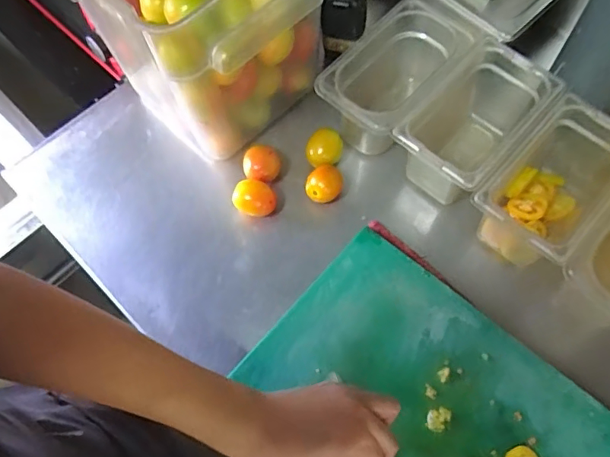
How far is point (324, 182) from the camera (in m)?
0.561
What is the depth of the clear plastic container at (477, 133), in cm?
55.9
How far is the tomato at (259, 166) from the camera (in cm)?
58.3
